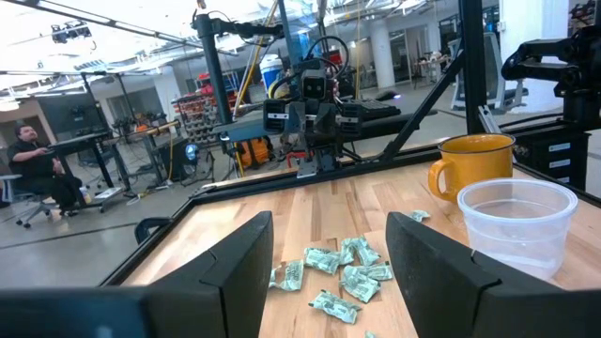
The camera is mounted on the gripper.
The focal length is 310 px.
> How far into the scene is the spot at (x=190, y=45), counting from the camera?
roughly 3686 mm
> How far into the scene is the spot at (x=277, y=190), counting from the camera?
roughly 591 mm
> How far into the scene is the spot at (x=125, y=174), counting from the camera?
roughly 3472 mm
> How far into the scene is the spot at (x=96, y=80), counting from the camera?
roughly 3606 mm
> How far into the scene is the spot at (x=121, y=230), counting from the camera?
roughly 2571 mm
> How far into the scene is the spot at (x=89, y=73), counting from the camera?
roughly 3581 mm
